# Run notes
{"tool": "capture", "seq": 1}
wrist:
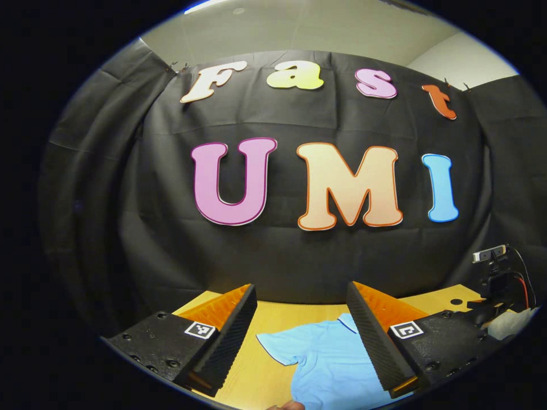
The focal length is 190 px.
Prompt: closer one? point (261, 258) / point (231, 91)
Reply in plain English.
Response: Point (261, 258) is the nearer one.

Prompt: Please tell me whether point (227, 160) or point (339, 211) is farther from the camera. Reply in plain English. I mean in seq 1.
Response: Point (227, 160), I'd say.

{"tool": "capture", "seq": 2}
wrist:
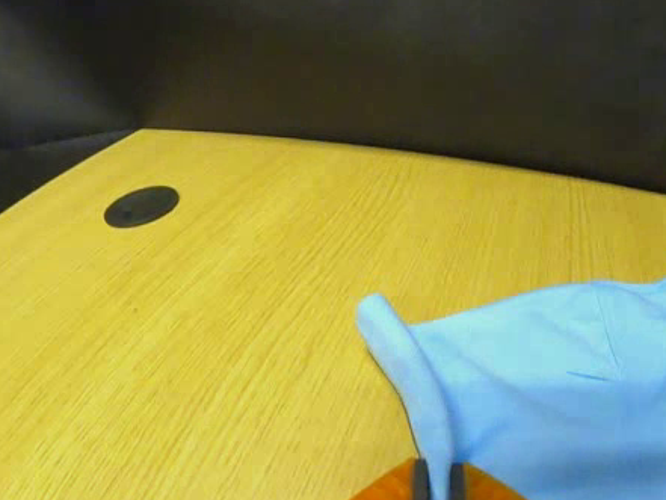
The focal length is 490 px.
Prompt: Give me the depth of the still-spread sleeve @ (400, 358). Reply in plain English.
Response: The camera is 17.2 cm from the still-spread sleeve @ (400, 358).

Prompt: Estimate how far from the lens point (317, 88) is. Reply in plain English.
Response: I'd say 33.9 cm.

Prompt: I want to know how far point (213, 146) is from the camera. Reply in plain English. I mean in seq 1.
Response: About 59.7 cm from the camera.

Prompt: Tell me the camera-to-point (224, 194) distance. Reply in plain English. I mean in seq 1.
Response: Around 58.9 cm.

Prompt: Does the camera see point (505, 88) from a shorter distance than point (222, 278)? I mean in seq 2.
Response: no

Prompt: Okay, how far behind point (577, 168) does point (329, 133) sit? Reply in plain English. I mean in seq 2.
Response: Something like 6.1 cm.

